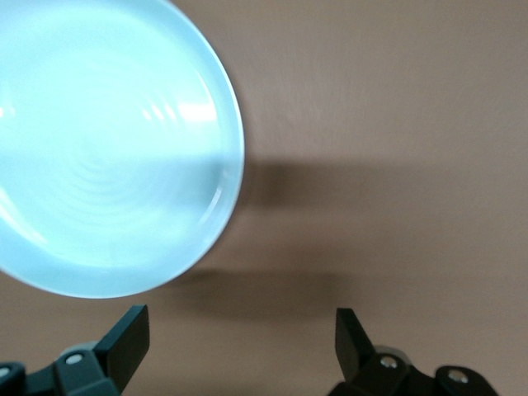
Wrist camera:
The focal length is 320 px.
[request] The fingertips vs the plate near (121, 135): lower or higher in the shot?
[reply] lower
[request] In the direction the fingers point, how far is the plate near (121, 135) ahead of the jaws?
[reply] about 4.1 centimetres
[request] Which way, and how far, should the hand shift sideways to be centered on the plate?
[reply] left: 7.6 centimetres
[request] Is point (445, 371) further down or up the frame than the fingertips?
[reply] down
